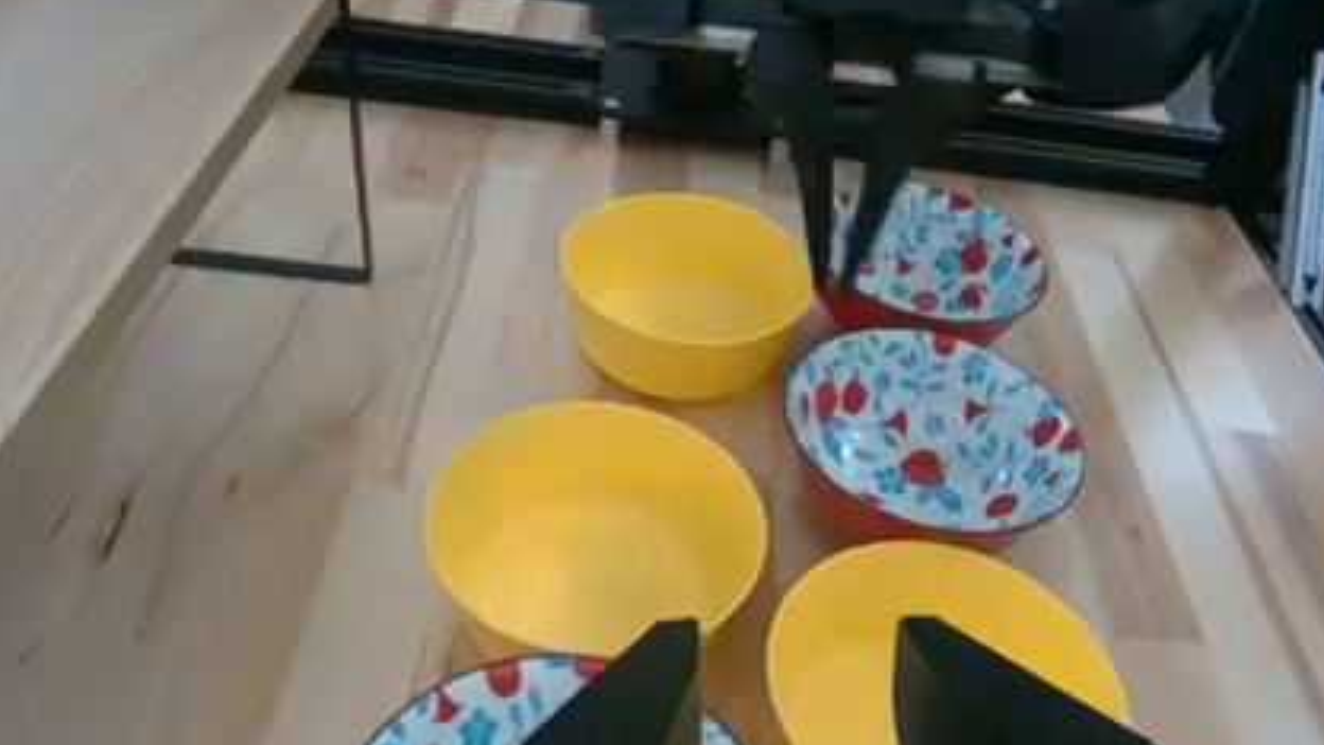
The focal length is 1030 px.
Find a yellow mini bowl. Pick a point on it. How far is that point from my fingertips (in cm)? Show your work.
Where the fingertips would meet: pixel (809, 670), depth ≈ 11.0 cm
Yellow mini bowl: pixel (596, 530), depth ≈ 41.5 cm
Ahead = object depth - fingertip depth = 41.5 - 11.0 = 30.5 cm
Right of the fingertips ≈ -5.7 cm
Down from the fingertips ≈ -0.3 cm
Straight-line distance = √(ahead² + right² + down²) = √(30.5² + (-5.7)² + (-0.3)²) = 31.0 cm
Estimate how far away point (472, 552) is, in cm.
38.4
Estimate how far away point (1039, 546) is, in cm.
44.6
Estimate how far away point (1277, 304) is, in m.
0.611
